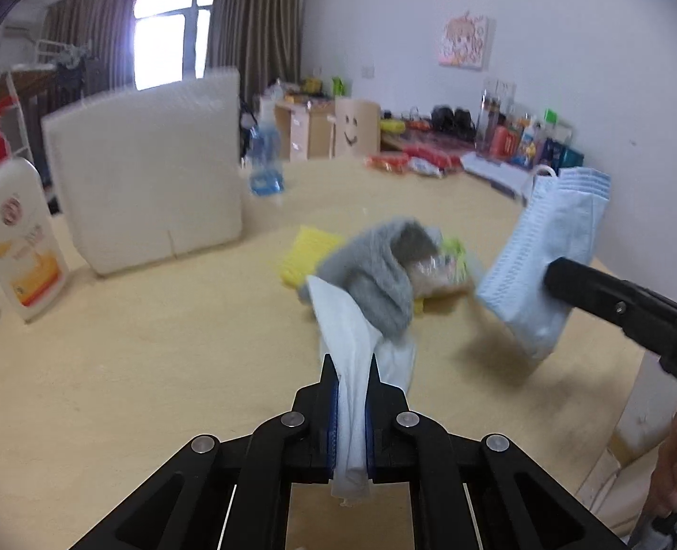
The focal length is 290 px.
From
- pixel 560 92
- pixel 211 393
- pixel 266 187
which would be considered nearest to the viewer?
pixel 211 393

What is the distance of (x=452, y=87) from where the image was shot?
116.4 cm

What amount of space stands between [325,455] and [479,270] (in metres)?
0.200

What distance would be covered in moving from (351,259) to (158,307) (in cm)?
15.6

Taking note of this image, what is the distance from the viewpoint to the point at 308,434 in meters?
0.074

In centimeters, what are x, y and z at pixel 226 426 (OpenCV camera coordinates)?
(-6.1, 8.0, 13.3)

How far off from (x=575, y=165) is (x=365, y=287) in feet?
3.494

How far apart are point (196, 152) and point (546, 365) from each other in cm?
32.4

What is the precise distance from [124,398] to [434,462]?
0.174 metres

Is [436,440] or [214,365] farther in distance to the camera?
[214,365]

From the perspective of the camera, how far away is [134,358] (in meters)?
0.156

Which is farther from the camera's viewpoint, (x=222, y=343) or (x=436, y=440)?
(x=222, y=343)

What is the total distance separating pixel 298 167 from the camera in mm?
482

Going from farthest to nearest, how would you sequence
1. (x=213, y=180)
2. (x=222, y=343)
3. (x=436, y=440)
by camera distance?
(x=213, y=180) → (x=222, y=343) → (x=436, y=440)

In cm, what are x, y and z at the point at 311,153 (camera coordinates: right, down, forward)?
(-16.4, -71.5, 161.8)

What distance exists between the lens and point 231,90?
0.187 meters

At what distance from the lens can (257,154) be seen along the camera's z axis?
34.1 centimetres

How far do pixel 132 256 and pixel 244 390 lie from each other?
0.175 metres

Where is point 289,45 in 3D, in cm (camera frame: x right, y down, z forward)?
(-60.2, -271.5, 263.5)

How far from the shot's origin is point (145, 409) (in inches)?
5.11

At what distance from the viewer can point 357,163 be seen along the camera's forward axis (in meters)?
0.527

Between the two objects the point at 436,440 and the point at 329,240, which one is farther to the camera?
the point at 329,240

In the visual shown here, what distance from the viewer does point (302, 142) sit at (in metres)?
1.657
